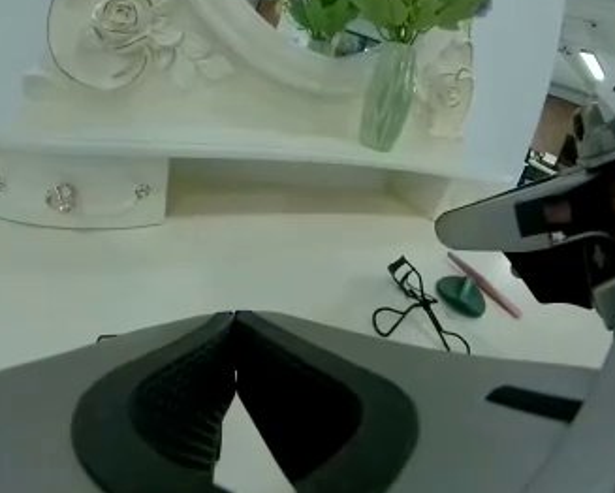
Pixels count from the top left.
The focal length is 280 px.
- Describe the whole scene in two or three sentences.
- A dark gripper reaches over a white vanity table with carved floral decoration, a mirror and a drawer with a crystal-like knob. On the tabletop are a black eyelash curler, a dark green object and a slim pinkish stick, while a glass vase of green leaves stands on the ledge above. Part of another robotic arm or gripper is visible at the right.
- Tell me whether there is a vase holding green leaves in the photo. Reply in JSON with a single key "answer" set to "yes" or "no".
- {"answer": "yes"}
- Compared with the pencil located at (482, 283), is the spot at pixel (429, 100) closer to the camera? Write 1 for yes and 0 for no.
- 0
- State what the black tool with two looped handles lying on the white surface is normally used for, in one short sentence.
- It is normally used to curl eyelashes.
- Can you measure the spot at pixel (141, 198) to the curler located at (414, 305)?
- About 25.6 centimeters, straight-line.
- The spot at pixel (19, 371) and the curler located at (414, 305): how much farther off is the second one?
- By about 21.0 centimeters.
- Where along the depth axis is the spot at pixel (258, 232), counting from the camera?
- About 29.2 centimeters from the camera.
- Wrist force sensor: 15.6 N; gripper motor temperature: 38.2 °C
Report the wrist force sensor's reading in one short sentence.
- The wrist force sensor reads 15.6 N.
